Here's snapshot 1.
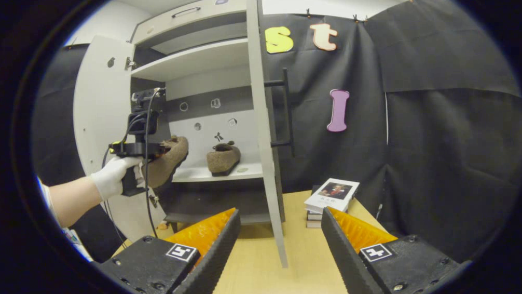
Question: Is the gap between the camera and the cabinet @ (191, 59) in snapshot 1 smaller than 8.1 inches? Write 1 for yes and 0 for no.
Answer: 0

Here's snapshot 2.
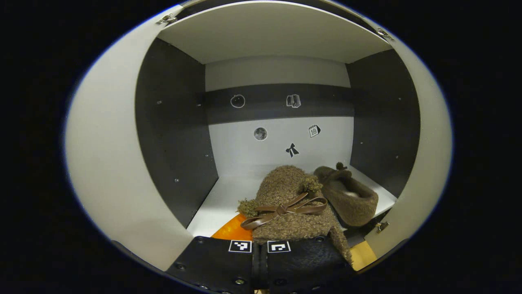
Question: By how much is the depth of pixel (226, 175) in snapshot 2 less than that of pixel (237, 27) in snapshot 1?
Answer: 4.7 inches

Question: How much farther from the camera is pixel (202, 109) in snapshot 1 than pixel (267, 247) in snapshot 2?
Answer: 26.4 inches

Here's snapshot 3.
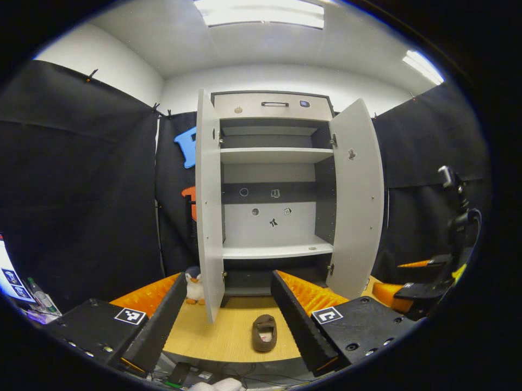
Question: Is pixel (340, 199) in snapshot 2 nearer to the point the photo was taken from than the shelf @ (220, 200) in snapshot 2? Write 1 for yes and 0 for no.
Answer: 1

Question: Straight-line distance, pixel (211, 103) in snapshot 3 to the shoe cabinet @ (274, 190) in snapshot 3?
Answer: 23.6 inches

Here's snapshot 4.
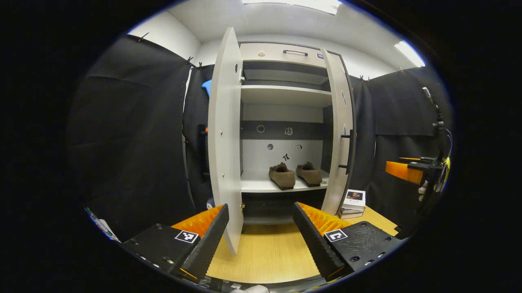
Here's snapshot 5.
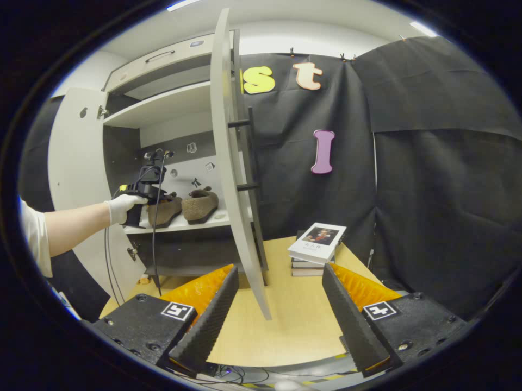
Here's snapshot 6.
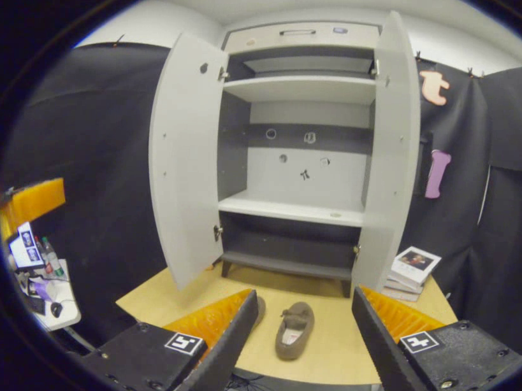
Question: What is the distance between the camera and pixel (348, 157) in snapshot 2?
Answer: 15.1 inches

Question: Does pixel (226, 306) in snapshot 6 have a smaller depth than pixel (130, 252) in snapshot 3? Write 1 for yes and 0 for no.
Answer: 1

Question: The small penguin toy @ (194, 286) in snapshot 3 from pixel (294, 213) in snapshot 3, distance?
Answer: 26.1 inches

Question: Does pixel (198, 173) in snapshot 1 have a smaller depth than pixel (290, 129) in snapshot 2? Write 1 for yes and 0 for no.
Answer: 0

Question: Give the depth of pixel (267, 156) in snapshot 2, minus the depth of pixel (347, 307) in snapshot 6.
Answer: -6.1 inches

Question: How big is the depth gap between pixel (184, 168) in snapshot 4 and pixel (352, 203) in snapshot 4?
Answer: 18.3 inches

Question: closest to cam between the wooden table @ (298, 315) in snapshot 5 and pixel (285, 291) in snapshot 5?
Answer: The wooden table @ (298, 315) in snapshot 5

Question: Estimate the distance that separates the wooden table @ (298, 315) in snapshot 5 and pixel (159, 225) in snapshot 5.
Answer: 20.8 inches

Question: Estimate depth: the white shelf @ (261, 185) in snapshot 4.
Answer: 22.7 inches

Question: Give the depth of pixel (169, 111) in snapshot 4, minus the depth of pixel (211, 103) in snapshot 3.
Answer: 13.6 inches

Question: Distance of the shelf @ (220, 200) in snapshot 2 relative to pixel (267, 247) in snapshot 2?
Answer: 10.8 inches

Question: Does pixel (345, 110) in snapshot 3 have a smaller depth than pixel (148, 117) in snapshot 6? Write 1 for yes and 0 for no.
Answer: 1

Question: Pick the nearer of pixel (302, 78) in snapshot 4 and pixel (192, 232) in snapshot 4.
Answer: Pixel (192, 232) in snapshot 4

